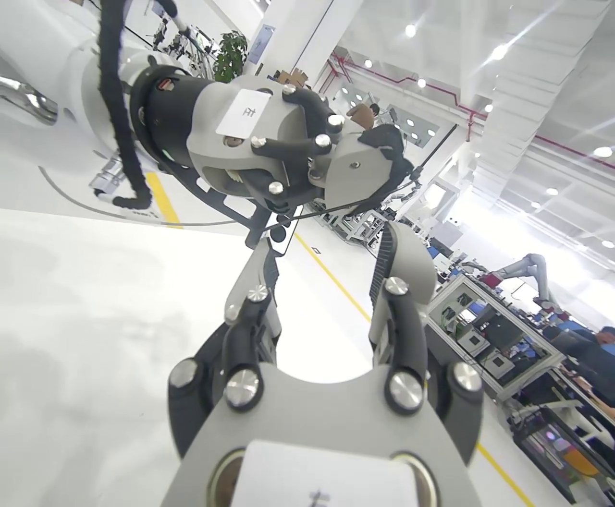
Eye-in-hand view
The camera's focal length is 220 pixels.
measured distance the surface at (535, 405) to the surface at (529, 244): 4.5 metres.
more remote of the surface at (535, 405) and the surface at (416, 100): The surface at (416, 100).
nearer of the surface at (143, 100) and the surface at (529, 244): The surface at (143, 100).
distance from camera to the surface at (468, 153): 5.8 metres.
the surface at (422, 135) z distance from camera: 6.2 metres.
